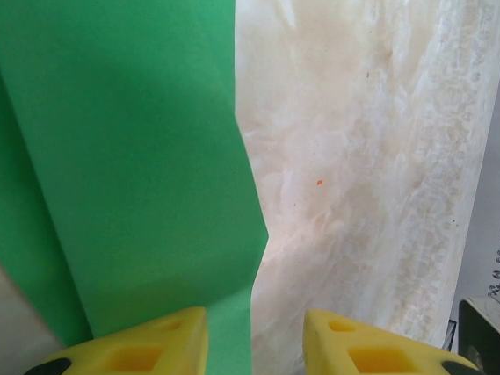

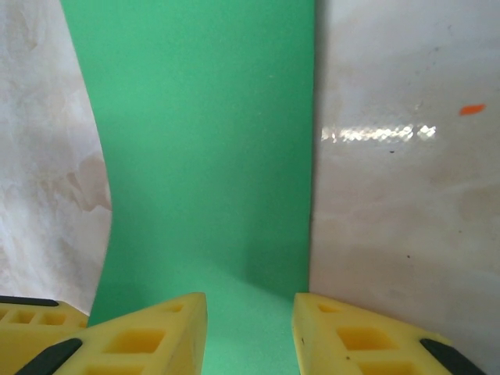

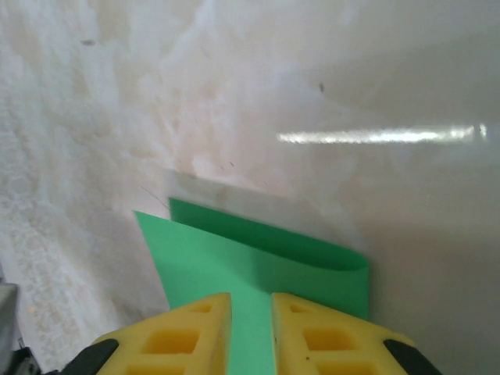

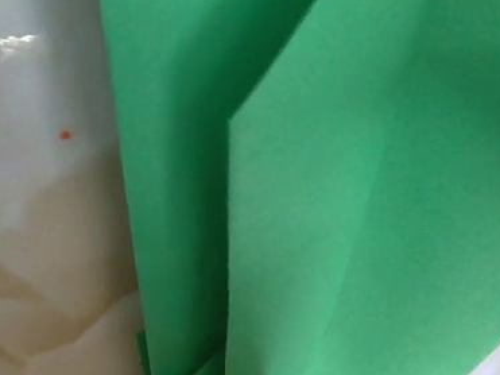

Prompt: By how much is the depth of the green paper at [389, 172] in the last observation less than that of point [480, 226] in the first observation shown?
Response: 16.2 inches.

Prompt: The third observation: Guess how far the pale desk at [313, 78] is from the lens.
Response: About 3.2 inches.

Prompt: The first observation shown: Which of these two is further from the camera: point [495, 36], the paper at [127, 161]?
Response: Point [495, 36].

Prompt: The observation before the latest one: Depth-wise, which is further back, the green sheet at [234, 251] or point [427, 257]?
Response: The green sheet at [234, 251].

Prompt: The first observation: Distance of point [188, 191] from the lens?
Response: About 3.5 inches.

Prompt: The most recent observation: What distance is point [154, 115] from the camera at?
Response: About 3.0 inches.

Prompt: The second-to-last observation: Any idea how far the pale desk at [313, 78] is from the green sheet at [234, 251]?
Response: About 2.6 inches.

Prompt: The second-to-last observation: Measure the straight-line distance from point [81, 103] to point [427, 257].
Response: About 7.3 inches.

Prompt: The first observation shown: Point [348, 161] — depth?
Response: About 6.3 inches.

